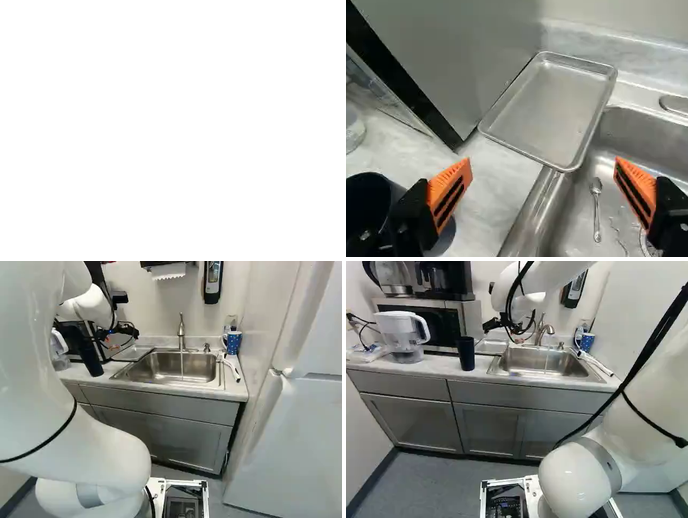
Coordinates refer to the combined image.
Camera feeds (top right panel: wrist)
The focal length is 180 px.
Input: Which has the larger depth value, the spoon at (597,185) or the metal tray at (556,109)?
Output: the spoon
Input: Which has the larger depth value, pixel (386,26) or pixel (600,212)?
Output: pixel (600,212)
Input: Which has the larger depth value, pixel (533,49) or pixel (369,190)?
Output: pixel (533,49)
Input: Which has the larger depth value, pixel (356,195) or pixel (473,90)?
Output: pixel (473,90)
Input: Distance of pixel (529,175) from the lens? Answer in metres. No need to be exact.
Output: approx. 0.36 meters
